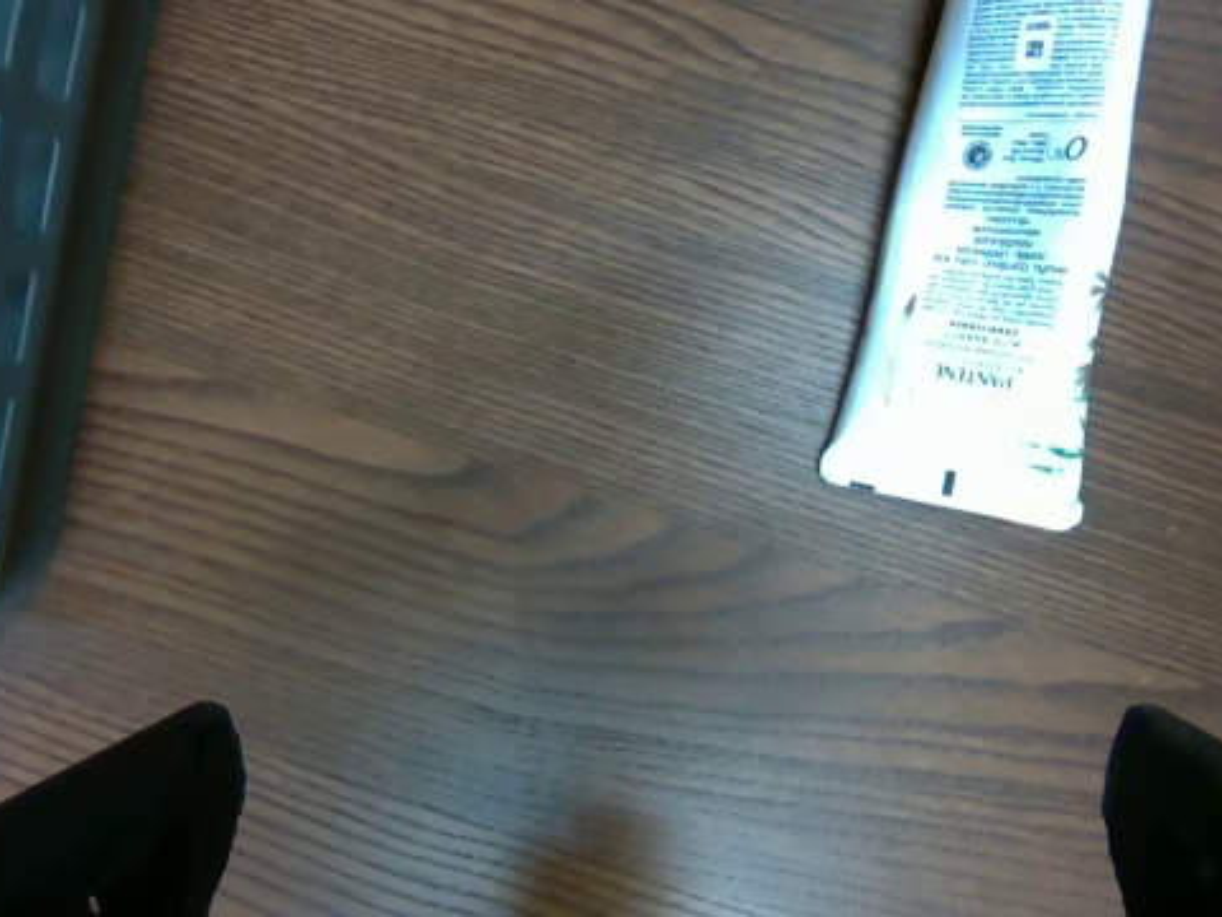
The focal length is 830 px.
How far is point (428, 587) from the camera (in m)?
0.275
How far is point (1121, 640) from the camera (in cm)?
27.0
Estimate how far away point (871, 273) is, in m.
0.264
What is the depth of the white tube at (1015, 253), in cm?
22.6
